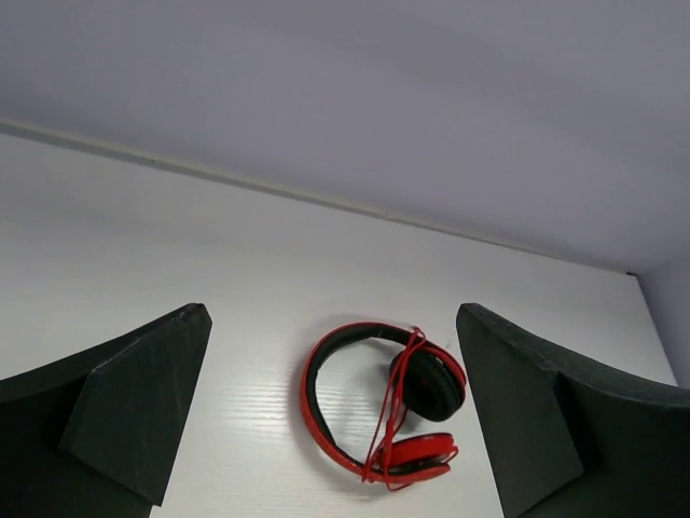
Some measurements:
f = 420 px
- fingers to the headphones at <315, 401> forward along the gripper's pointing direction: 88 millimeters
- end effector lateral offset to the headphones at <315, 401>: Left: 29 millimeters
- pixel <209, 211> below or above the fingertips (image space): Above
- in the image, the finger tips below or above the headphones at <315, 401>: Above
